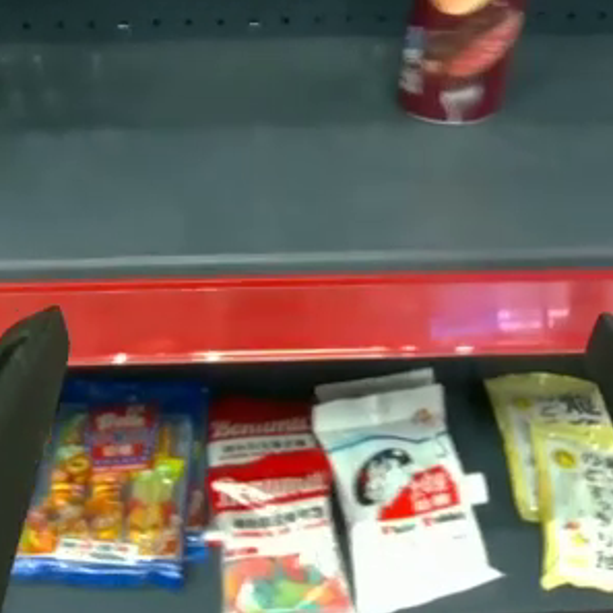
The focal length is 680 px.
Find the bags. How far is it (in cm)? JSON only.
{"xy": [242, 521], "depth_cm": 63.2}
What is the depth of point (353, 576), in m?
0.622
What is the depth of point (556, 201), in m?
0.342
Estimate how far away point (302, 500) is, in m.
0.635
